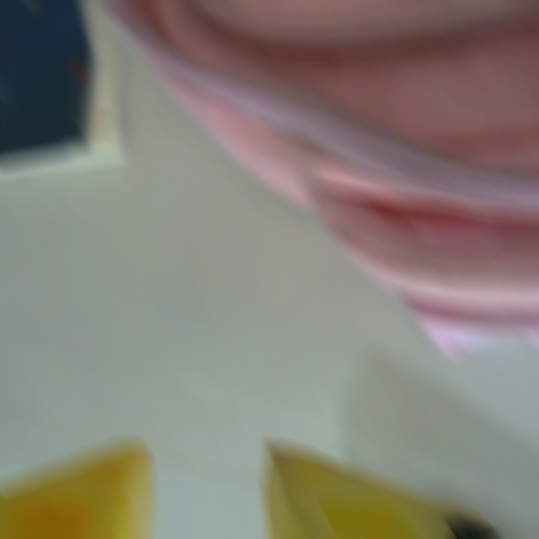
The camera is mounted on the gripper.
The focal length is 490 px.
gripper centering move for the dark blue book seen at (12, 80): 102mm to the left, 60mm up
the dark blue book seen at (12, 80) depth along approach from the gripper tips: 205mm
